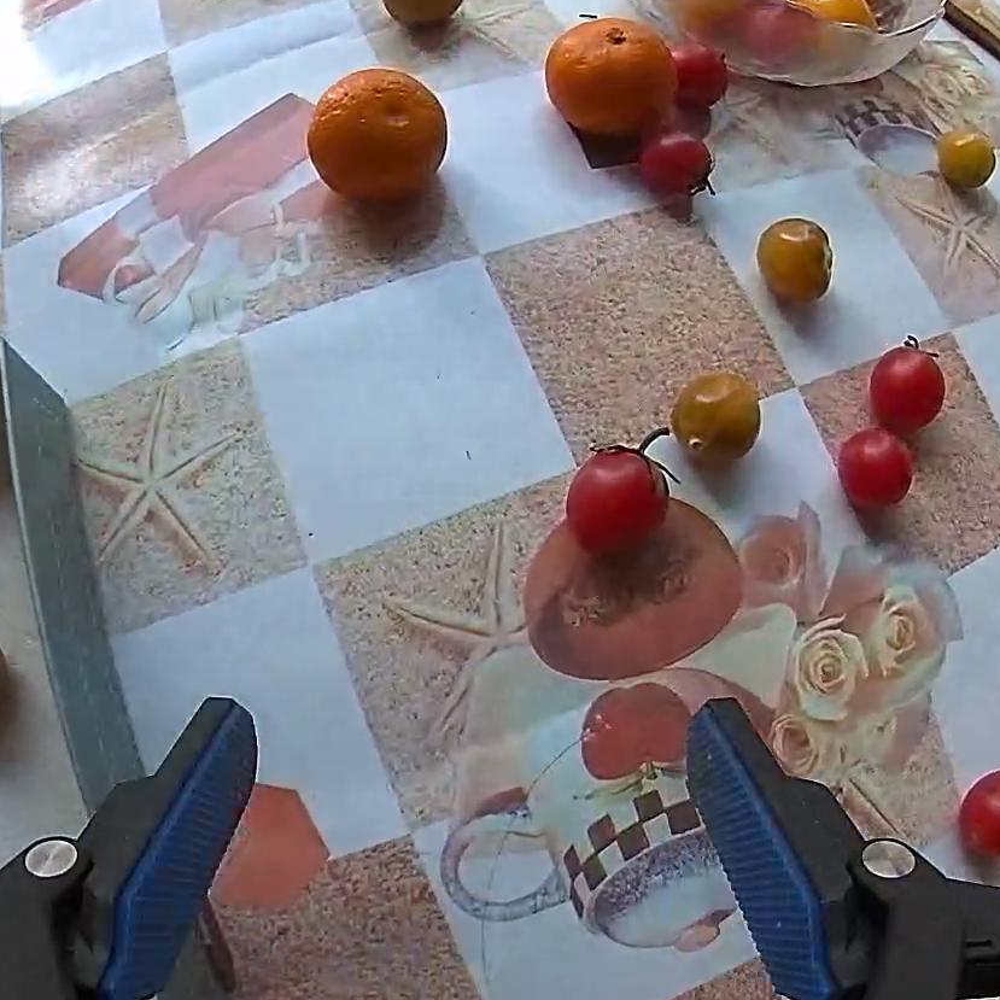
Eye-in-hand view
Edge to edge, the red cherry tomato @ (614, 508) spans 2 cm.
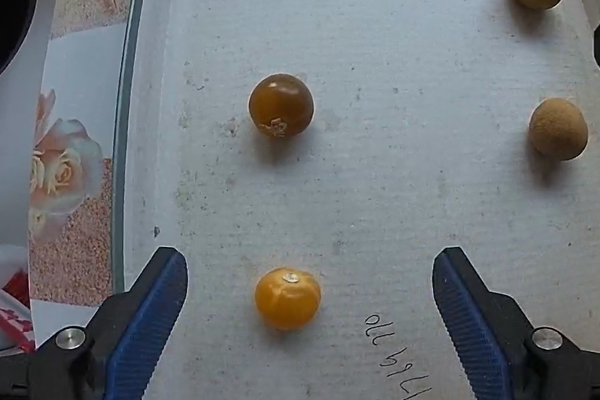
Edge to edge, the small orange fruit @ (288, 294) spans 2 cm.
